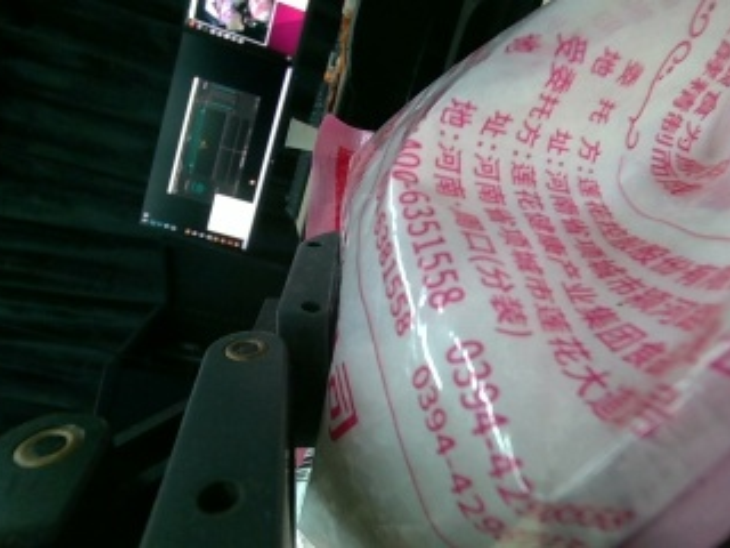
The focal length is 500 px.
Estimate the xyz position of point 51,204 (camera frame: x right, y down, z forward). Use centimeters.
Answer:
(-120.9, -26.9, 192.6)

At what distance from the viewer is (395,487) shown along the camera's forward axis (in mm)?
73

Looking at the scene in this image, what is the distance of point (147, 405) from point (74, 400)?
30.31 inches

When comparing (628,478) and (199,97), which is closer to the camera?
(628,478)

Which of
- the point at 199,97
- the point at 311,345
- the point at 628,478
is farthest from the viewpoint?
the point at 199,97

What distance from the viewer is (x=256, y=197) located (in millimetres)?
1704

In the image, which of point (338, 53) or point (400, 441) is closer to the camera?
point (400, 441)

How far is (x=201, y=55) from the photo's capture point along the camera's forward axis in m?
1.62

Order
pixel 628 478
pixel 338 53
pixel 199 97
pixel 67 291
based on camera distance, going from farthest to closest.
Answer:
pixel 67 291 → pixel 199 97 → pixel 338 53 → pixel 628 478

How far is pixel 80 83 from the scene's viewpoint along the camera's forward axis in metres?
1.86

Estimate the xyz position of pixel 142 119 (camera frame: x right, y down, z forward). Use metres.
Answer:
(-0.845, -0.587, 1.895)

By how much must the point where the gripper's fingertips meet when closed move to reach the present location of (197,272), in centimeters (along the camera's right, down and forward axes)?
(-63.1, -0.7, 173.4)

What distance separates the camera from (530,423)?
0.07m

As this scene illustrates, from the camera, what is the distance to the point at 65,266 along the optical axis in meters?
1.97

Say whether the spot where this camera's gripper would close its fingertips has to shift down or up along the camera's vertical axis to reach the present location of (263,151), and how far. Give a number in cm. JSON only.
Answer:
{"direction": "up", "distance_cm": 41.3}

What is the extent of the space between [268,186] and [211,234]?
0.26 metres

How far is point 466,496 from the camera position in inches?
2.62

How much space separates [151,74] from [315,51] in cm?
67.5

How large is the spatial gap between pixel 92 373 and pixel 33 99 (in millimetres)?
1080

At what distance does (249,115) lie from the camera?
165.7cm

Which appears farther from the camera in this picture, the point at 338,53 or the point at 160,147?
the point at 160,147

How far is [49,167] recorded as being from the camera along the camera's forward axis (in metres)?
1.90

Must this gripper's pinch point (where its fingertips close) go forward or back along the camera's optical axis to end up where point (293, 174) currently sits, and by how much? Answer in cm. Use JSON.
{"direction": "forward", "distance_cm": 158.5}

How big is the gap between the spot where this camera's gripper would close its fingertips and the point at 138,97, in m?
2.08

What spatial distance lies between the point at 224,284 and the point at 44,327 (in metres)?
0.80

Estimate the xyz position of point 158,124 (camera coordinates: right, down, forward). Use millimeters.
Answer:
(-785, -570, 1898)

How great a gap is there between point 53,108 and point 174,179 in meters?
0.64
